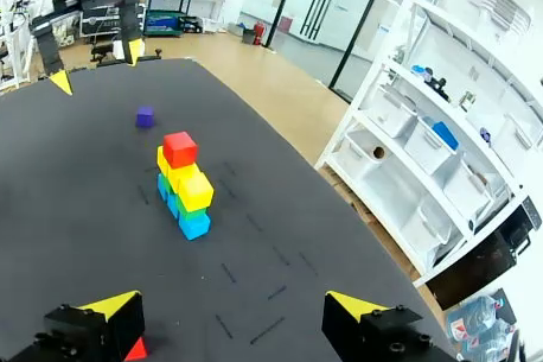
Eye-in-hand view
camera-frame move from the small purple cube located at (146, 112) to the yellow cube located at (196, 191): 13.6 centimetres to the right, 16.9 centimetres down and 16.6 centimetres back
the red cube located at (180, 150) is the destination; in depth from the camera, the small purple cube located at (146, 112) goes closer
